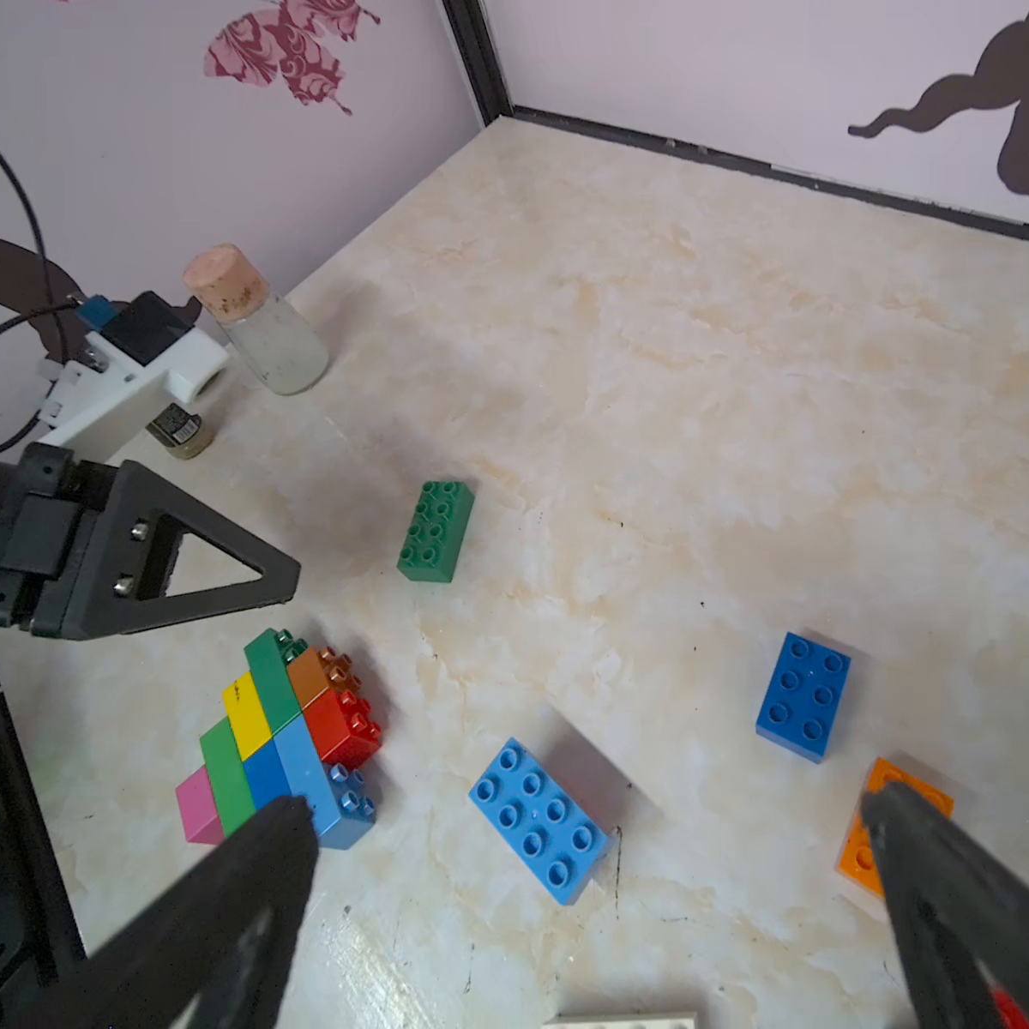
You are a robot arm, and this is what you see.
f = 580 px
<question>If the photo is cropped starting at the lower edge, would the orange brick at <854, 866> be removed before the blue six-stud brick at <809, 676>?
A. yes
B. no</question>
<answer>A. yes</answer>
<question>If a horizontal line sweeps up the photo from its bottom edge, which would it touch first, the blue six-stud brick at <809, 676> or the orange brick at <854, 866>?
A. the blue six-stud brick
B. the orange brick</question>
<answer>B. the orange brick</answer>
